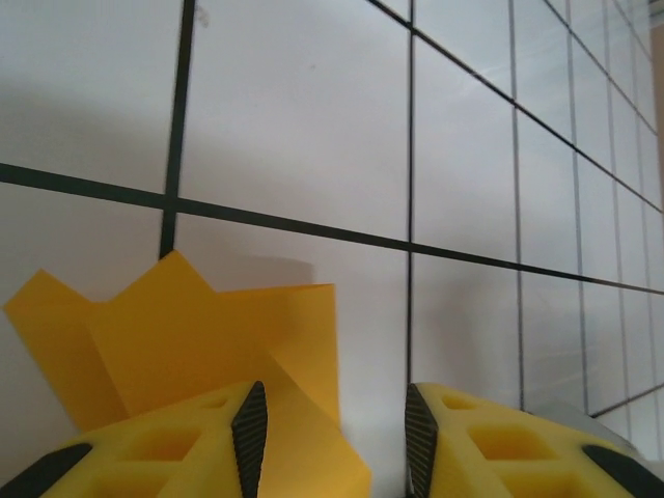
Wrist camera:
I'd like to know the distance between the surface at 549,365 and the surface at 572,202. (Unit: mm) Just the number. 124
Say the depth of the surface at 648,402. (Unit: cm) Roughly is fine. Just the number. 40
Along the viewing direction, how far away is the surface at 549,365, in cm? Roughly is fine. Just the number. 25
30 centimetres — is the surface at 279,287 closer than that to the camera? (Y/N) Y.
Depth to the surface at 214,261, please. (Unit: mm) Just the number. 115
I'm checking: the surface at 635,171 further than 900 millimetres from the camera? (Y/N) N.
